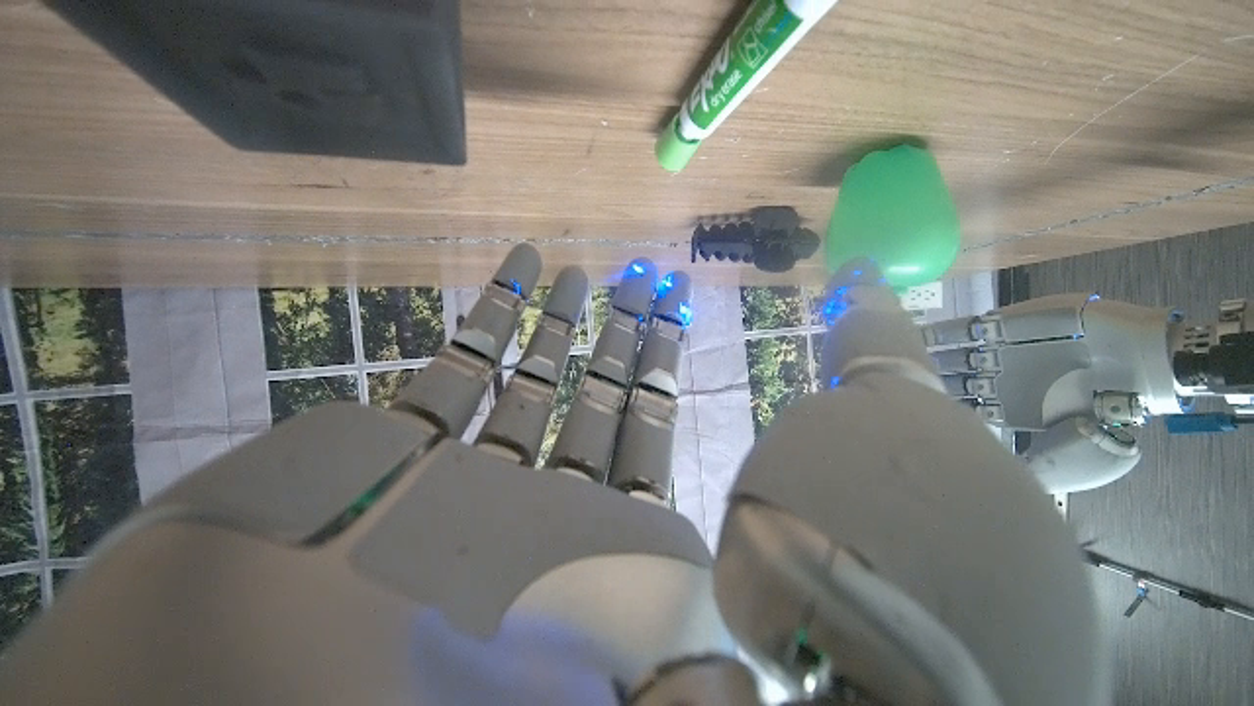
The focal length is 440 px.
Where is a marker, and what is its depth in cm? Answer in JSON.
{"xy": [741, 73], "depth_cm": 14.5}
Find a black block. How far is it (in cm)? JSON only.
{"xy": [294, 79], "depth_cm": 8.0}
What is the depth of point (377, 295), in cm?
60.7
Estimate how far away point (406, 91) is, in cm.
8.5
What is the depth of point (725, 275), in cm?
62.4
